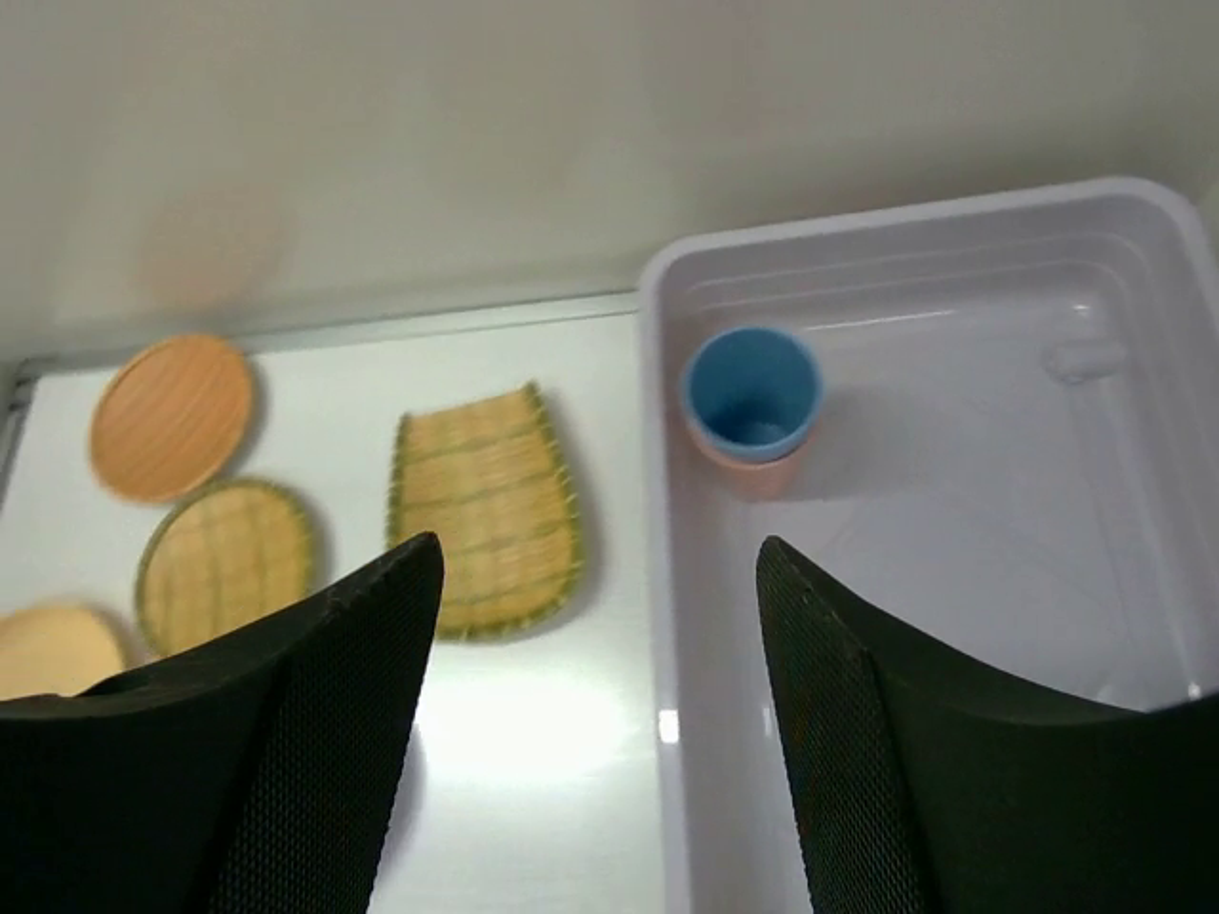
Would a 9 centimeters gap between the fingers be too small for the round woven plate @ 172,417?
=> yes
Horizontally, relative to the round woven plate @ 172,417, is the blue cup left or right in the picture?
=> right
